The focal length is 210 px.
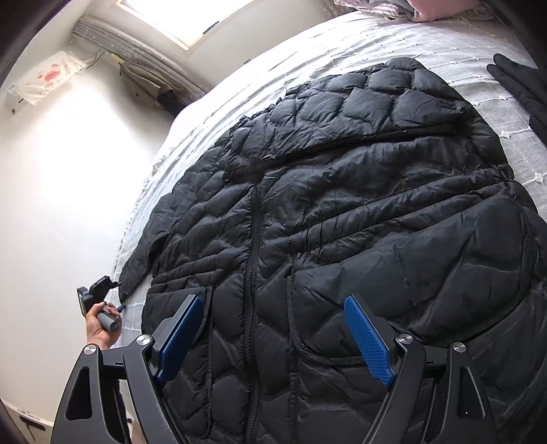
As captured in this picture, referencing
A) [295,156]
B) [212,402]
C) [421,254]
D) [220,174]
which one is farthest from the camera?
[220,174]

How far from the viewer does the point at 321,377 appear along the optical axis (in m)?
0.126

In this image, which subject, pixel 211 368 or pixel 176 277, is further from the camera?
pixel 176 277

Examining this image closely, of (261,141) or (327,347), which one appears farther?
(261,141)

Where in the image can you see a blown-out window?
[164, 20]

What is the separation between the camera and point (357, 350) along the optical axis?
11.7 centimetres

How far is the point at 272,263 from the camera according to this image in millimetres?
208

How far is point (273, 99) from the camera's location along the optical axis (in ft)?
1.463

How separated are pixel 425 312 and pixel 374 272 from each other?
4.6cm

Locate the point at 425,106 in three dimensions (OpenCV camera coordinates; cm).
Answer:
(16.4, -14.3, 15.1)

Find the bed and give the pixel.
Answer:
(342, 44)

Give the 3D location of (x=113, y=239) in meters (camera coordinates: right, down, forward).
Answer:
(-1.258, 0.018, 1.283)

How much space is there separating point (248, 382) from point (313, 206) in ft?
0.632

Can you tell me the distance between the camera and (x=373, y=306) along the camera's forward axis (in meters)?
0.122

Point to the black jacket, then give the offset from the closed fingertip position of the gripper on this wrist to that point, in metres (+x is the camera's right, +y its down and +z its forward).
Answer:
(342, 204), offset (0.062, -0.067, 0.059)

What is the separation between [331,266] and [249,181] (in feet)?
0.643

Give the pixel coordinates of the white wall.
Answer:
(68, 191)

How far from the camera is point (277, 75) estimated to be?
0.510 metres

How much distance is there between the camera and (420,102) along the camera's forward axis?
15.6 cm

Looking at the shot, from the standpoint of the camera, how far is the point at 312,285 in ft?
0.527

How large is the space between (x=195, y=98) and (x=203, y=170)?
89.76 inches
